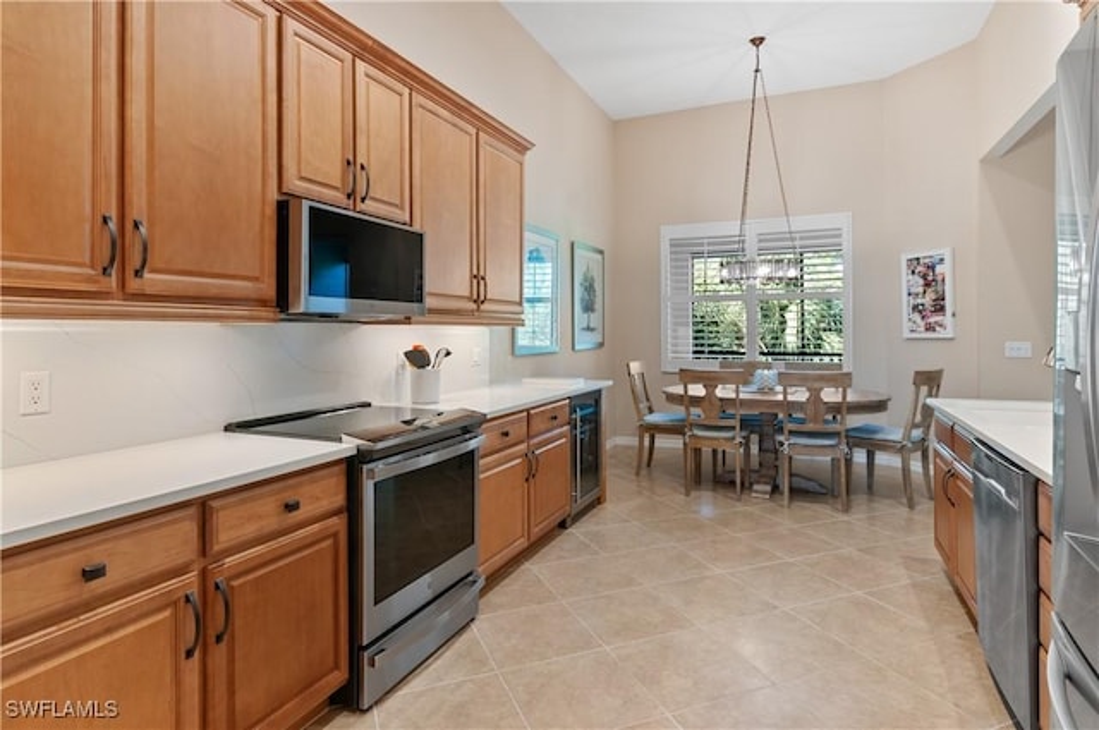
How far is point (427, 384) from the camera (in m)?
3.084
